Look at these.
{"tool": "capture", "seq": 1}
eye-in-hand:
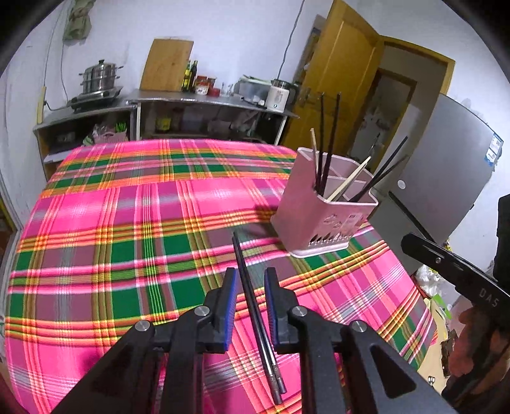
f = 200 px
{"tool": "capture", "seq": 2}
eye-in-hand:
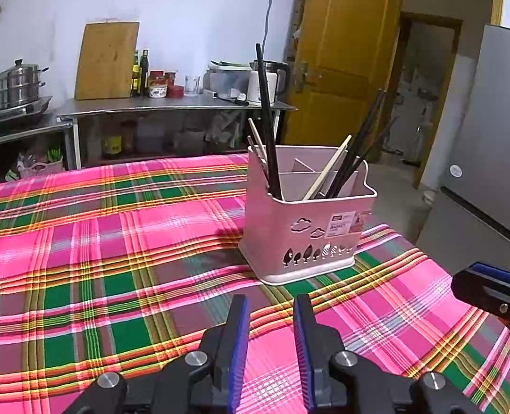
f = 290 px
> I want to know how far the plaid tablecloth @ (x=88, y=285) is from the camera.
291 millimeters
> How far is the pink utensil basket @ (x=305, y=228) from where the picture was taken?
318 millimeters
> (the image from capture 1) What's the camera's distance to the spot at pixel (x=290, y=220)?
305 millimeters
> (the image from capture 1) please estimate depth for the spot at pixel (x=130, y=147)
425 millimeters
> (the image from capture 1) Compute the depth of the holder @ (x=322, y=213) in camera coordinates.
248 millimeters
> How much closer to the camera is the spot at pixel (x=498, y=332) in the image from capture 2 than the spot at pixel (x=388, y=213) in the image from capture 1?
749 millimeters
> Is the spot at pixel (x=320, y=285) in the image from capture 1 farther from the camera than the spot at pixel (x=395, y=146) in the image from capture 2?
no
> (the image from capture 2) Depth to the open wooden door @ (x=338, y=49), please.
1543 millimeters
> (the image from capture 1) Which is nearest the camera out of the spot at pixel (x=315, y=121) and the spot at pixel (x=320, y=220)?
the spot at pixel (x=320, y=220)
